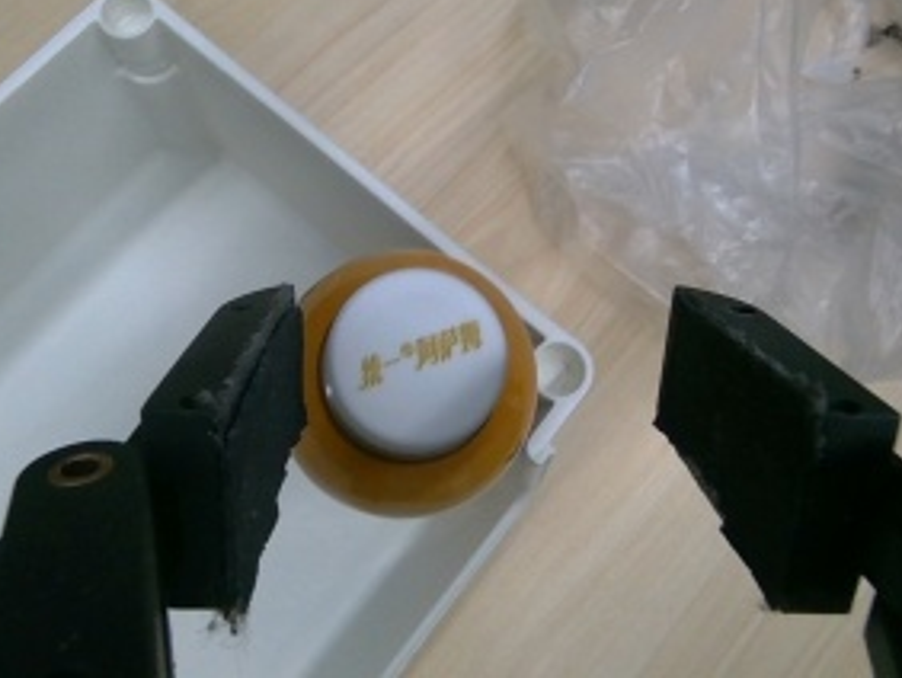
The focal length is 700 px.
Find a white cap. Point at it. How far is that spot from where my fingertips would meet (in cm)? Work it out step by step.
Where the fingertips would meet: pixel (481, 340), depth ≈ 11.4 cm
White cap: pixel (414, 350), depth ≈ 11.1 cm
Forward = object depth - fingertip depth = 11.1 - 11.4 = -0.3 cm
Right of the fingertips ≈ -1.1 cm
Down from the fingertips ≈ 0.1 cm
Straight-line distance = sqrt(forward^2 + right^2 + down^2) = sqrt((-0.3)^2 + (-1.1)^2 + 0.1^2) = 1.1 cm
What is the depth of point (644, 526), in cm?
27.4
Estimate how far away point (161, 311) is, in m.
0.28
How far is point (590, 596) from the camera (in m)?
0.27
